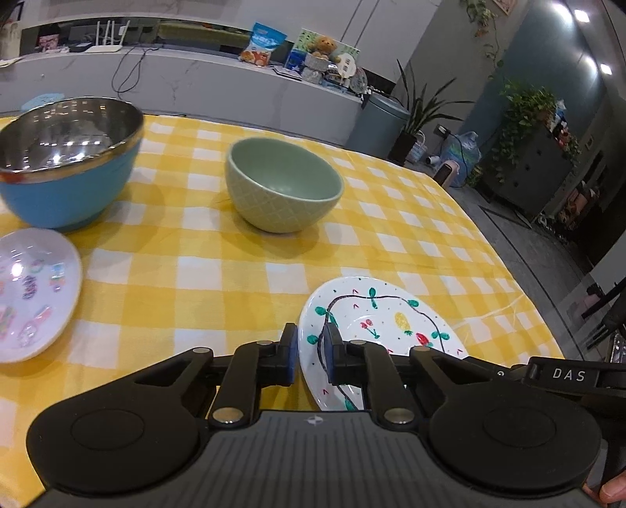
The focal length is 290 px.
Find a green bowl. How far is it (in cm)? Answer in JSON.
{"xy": [290, 203], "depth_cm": 19.6}
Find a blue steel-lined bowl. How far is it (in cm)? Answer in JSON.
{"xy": [85, 145], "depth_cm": 16.1}
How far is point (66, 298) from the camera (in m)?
0.122
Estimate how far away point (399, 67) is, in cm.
153.9
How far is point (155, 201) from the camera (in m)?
0.215
